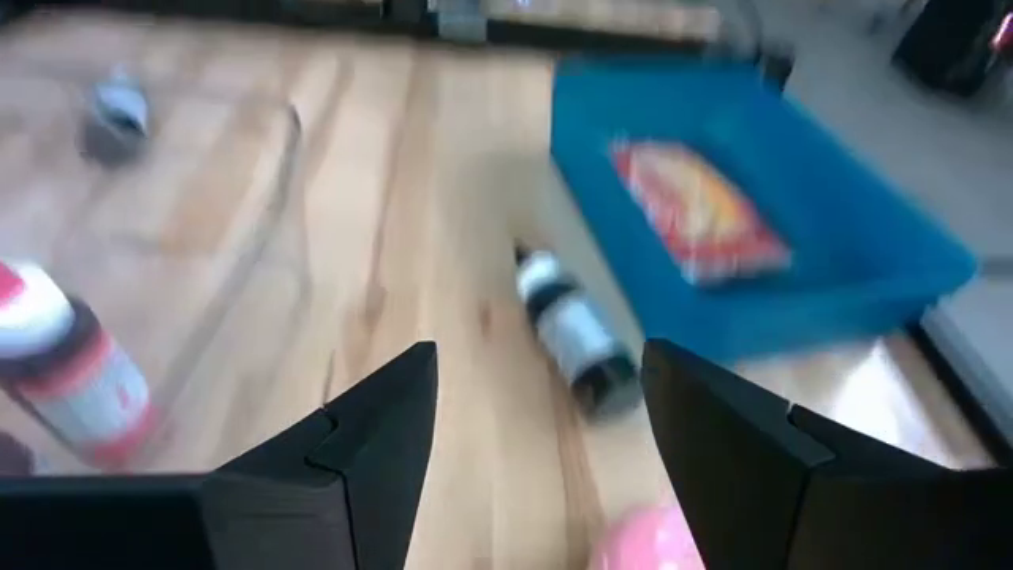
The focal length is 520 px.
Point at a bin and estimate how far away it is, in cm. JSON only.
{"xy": [855, 238], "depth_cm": 35.4}
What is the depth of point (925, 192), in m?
2.052
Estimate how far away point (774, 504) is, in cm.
6.4
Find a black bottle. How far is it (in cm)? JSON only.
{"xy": [570, 334], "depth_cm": 26.8}
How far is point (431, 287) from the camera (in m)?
0.321
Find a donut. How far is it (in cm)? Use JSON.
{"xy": [649, 543], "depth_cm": 20.4}
